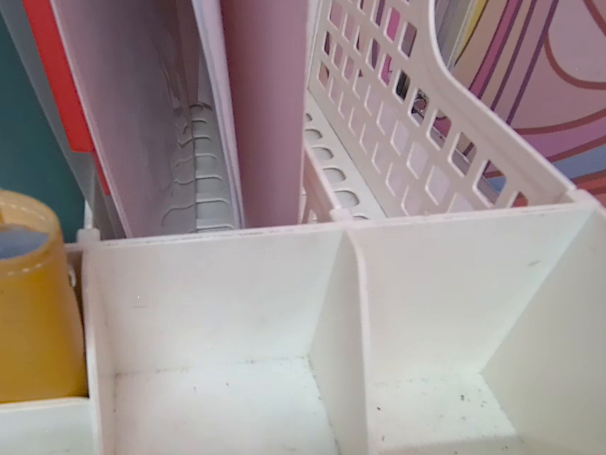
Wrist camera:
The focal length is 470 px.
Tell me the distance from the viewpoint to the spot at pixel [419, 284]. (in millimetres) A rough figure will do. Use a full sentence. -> Judging by eye, the spot at pixel [419, 284] is 187 millimeters from the camera.
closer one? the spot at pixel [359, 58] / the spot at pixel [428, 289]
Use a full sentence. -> Checking the spot at pixel [359, 58] against the spot at pixel [428, 289], the one with less depth is the spot at pixel [428, 289].
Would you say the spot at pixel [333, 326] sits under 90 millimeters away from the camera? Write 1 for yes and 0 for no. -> 0
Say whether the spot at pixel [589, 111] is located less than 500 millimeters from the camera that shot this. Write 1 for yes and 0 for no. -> 1
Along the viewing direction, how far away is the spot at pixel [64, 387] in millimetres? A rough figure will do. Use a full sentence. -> Judging by eye, the spot at pixel [64, 387] is 128 millimeters from the camera.
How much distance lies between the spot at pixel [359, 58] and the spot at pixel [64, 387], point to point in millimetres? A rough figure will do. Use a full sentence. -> The Euclidean distance from the spot at pixel [359, 58] to the spot at pixel [64, 387] measures 296 millimeters.
